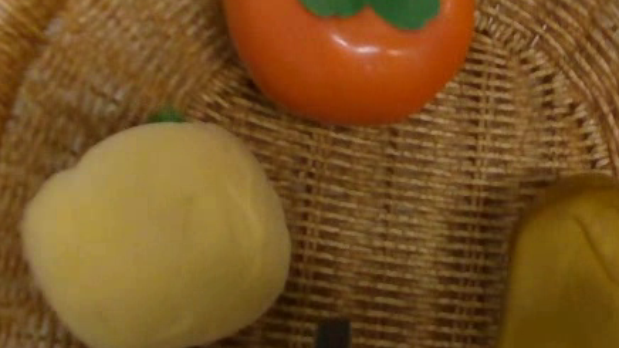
The camera's distance to the yellow fruit seen at (158,237) comes out to 10 in.
To grasp the yellow fruit seen at (158,237), the gripper must open about 3 in.
